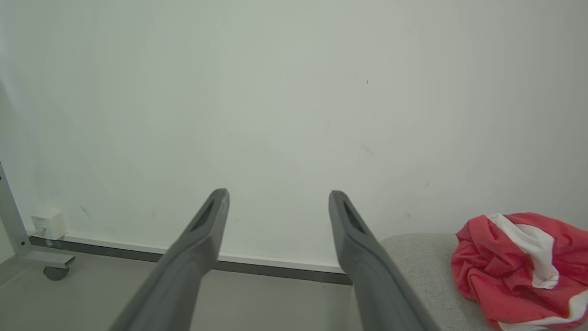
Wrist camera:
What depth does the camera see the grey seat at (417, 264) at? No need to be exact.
roughly 383 millimetres
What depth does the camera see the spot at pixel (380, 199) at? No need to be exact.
roughly 687 millimetres
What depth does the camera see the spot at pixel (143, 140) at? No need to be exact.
roughly 707 millimetres
